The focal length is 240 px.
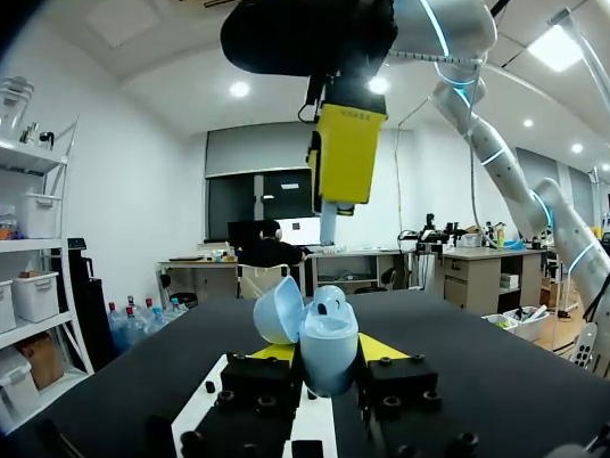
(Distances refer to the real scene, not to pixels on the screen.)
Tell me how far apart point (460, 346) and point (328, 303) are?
322 millimetres

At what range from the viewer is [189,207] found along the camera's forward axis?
3004 millimetres

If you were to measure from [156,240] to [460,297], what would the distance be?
3.01 meters

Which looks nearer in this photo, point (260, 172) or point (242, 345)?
point (242, 345)

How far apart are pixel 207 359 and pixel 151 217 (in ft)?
8.19

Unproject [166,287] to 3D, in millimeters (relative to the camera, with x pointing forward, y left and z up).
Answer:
(2130, 1442, -572)

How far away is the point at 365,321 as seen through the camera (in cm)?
45.2

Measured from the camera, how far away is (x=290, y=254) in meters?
2.03

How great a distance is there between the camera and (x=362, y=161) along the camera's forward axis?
92 mm

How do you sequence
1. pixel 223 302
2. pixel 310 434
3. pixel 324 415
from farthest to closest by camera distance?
1. pixel 223 302
2. pixel 324 415
3. pixel 310 434

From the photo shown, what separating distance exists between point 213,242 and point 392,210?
2.33 meters

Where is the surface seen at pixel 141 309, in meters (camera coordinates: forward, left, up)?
(1.536, 1.344, -0.612)

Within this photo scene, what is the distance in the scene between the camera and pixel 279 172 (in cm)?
314.6

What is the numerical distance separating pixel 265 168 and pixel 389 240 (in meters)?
1.85

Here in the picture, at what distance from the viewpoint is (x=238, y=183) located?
10.426 ft

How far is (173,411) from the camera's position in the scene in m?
0.17

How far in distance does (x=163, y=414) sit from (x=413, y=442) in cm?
26.4

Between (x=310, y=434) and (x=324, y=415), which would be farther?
(x=324, y=415)

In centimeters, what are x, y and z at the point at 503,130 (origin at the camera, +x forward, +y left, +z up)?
(228.5, -271.4, 146.6)

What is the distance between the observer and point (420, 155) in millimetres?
2813

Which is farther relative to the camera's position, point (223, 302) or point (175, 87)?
point (175, 87)

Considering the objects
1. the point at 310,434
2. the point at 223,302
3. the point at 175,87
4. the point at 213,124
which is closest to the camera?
the point at 310,434

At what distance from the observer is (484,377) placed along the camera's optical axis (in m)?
0.19
